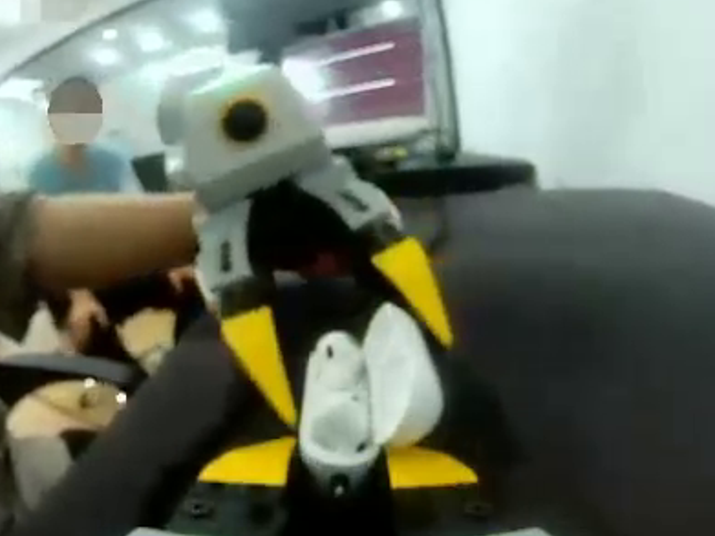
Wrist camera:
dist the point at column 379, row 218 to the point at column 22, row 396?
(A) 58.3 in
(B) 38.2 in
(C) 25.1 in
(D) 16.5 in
C
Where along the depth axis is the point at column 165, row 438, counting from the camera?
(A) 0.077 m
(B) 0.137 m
B
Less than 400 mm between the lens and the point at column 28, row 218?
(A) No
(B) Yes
B
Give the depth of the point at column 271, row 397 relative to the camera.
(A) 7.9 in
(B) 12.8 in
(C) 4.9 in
C
